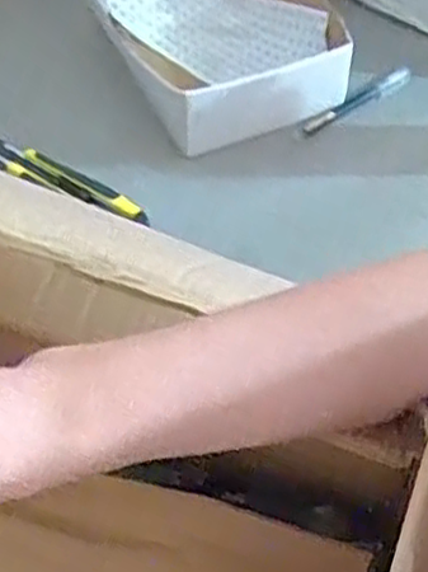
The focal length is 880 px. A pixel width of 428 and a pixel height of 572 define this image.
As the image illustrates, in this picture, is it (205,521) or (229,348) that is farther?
(205,521)

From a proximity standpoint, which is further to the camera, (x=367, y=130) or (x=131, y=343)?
(x=367, y=130)

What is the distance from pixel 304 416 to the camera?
35.7 centimetres

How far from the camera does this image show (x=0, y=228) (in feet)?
1.41

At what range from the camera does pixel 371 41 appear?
2.904 ft

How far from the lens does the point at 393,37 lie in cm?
86.6

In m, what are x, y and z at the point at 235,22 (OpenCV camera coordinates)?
(0.022, -0.256, 0.863)

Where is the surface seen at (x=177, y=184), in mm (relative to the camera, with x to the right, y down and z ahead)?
(-30, -83, 730)

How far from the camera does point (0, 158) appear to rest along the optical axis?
734 millimetres

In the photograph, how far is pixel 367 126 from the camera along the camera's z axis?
0.77 metres

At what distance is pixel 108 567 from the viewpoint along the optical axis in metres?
0.43

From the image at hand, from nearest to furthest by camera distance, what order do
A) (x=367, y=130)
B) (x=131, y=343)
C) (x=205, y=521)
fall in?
(x=131, y=343)
(x=205, y=521)
(x=367, y=130)

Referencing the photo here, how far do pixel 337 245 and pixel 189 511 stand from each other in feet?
1.13

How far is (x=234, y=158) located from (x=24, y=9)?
0.33 meters

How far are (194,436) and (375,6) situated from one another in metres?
0.63

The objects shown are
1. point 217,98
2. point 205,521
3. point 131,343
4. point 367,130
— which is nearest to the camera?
point 131,343

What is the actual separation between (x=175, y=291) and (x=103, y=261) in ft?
0.13

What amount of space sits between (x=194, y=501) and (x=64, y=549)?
68mm

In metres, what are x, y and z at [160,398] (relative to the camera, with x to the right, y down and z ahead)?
(-0.020, 0.042, 0.330)

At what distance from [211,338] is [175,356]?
0.057ft

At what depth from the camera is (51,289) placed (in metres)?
0.43

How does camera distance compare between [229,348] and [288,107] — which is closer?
[229,348]

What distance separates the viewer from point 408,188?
0.72 meters
